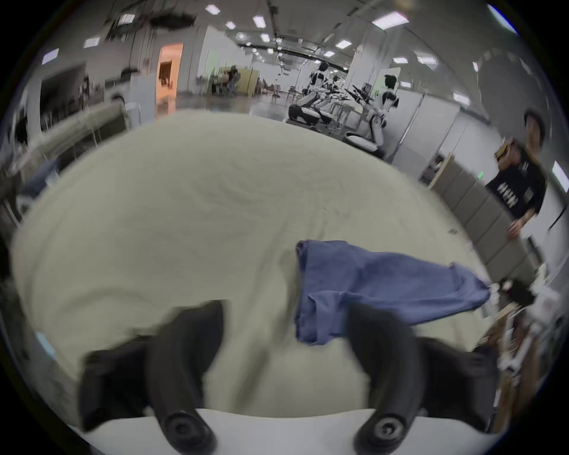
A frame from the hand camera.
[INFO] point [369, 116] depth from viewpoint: 79in
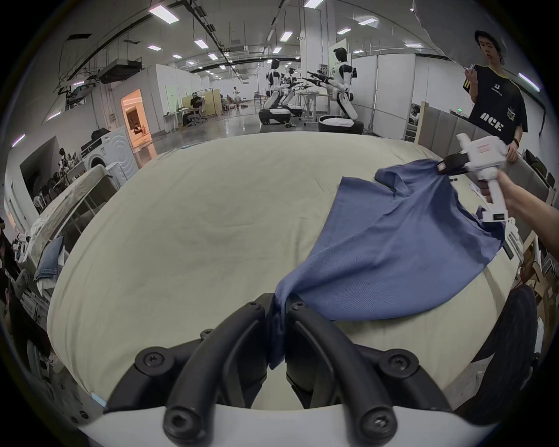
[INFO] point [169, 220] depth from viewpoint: 13in
